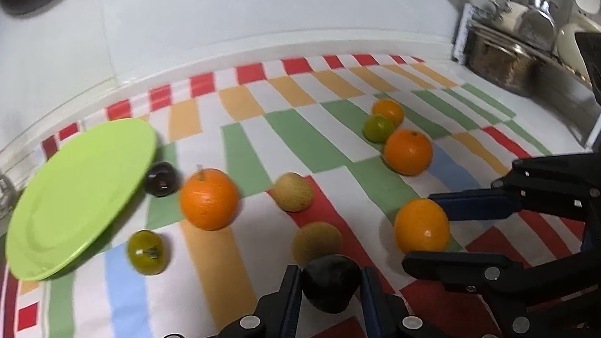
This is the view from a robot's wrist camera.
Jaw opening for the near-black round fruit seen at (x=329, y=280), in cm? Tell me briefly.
My estimate is 2.6 cm.
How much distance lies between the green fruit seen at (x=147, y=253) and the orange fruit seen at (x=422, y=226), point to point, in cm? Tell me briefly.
It's about 15.5 cm.
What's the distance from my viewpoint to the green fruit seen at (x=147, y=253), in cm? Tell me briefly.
The depth is 12.3 cm.
